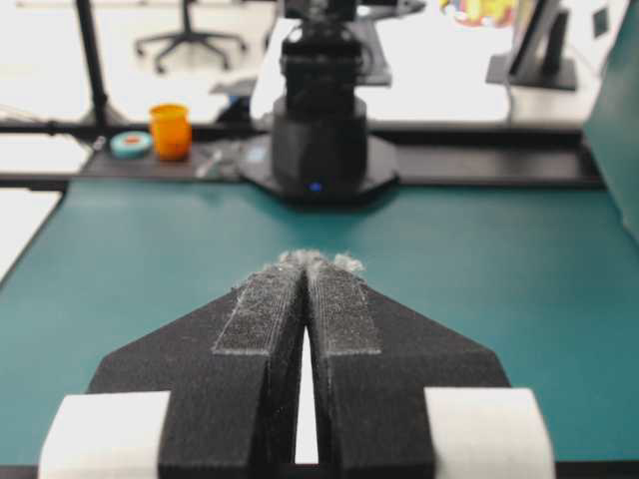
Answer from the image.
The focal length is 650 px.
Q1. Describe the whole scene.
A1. A dark two-fingered gripper with white patches reaches over a teal work surface. Behind it is a black piece of equipment with a thick round base, with an orange cup and a small teal ring off to its left. The bright background includes the wheeled base of an office chair.

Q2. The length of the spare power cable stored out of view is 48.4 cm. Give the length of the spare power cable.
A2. 48.4 cm

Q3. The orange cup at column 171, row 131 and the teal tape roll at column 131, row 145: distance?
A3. 3.0in

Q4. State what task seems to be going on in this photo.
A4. The gripper seems to be held over a teal work surface with its fingertips near a small pale, crumpled-looking item, perhaps to pick it up.

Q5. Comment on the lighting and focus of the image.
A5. Brightly lit, with a blurry, overexposed background.

